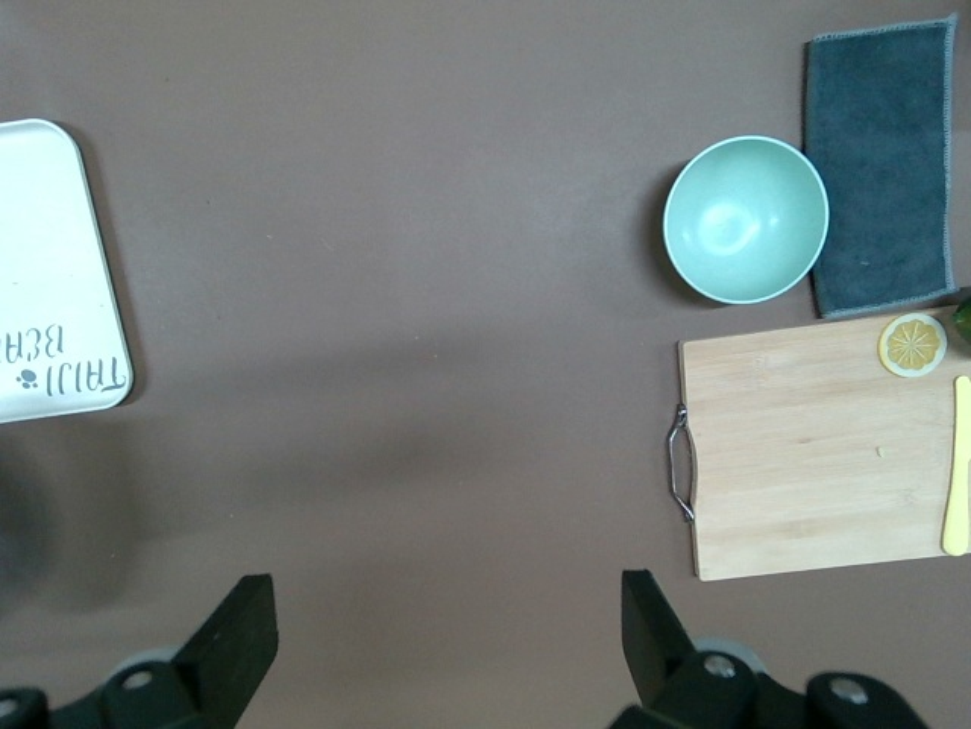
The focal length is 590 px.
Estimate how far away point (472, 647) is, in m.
0.598
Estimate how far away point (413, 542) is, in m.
0.581
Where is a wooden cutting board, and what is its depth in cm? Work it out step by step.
Position in the image: (824, 448)
Endpoints: (819, 323), (844, 563)
Size in pixels = √((844 - 819)² + (563 - 323)²) = 241 px
Actual size ≈ 23.6 cm
Distance from the camera = focal length × actual size / size in pixels = 590 × 23.6 / 241 = 57.8 cm
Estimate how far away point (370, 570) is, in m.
0.587
